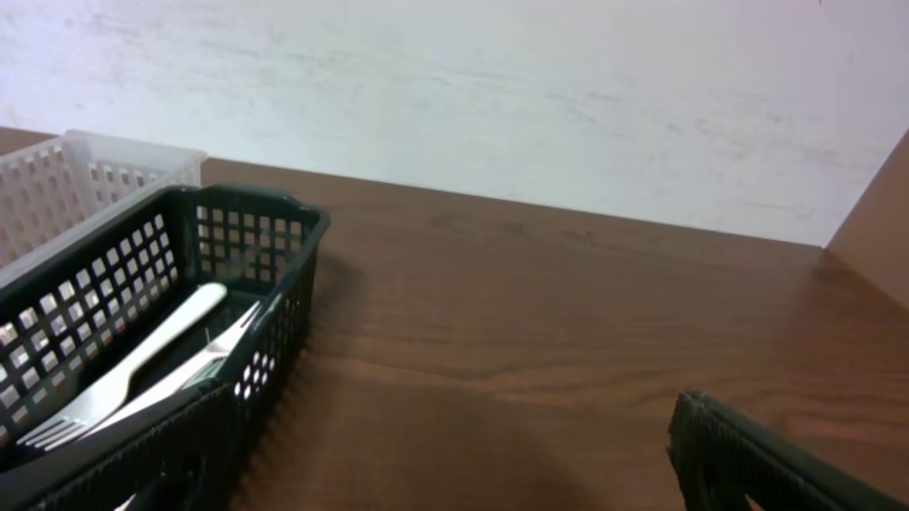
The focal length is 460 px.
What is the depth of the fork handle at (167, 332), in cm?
34.2
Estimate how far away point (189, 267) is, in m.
0.362
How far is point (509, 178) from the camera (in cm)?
61.0
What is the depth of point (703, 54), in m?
0.525
